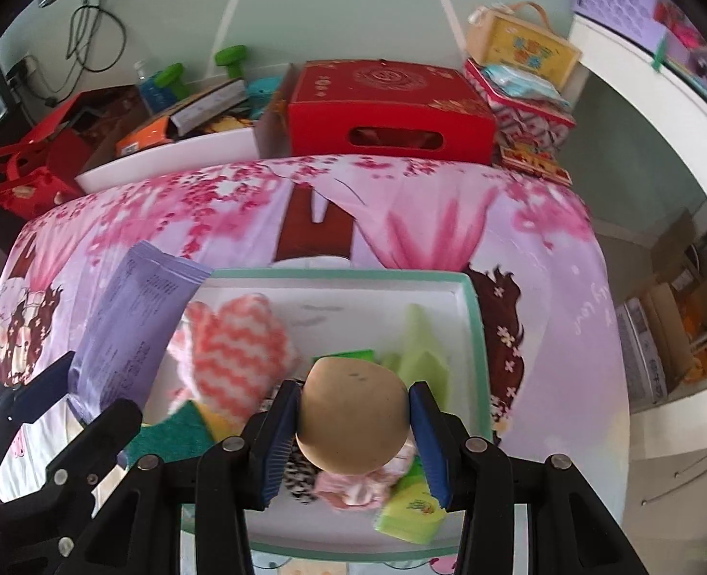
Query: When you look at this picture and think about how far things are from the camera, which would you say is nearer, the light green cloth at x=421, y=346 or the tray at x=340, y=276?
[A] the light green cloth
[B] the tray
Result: A
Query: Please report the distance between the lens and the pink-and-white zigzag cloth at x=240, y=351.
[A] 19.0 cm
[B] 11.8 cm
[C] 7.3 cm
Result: A
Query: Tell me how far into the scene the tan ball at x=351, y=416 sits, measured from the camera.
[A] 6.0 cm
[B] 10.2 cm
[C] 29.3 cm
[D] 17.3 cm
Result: B
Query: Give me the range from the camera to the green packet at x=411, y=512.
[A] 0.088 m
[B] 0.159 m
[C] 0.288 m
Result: B
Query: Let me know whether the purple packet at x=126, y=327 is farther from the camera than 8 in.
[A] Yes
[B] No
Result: B
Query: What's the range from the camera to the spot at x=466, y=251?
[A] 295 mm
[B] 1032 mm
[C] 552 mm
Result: A
